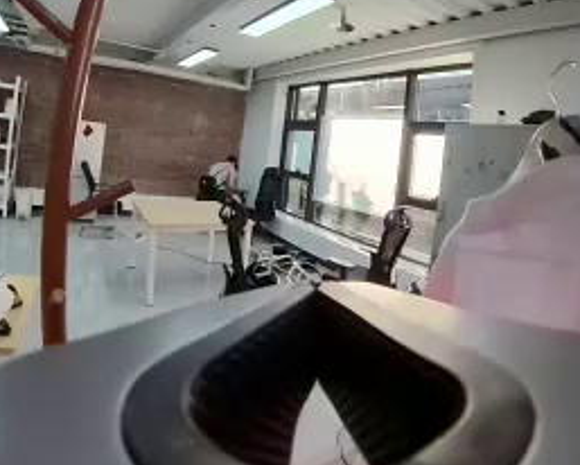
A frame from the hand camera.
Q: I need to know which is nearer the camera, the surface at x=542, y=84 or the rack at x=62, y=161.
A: the rack at x=62, y=161
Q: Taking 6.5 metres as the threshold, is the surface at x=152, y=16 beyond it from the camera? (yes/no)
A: no
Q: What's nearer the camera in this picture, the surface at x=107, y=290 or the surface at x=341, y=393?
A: the surface at x=341, y=393
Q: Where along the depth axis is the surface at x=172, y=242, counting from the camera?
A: 4.34 metres
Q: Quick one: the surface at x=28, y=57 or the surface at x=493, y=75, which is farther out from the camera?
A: the surface at x=28, y=57
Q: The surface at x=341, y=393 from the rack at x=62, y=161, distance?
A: 0.39 metres
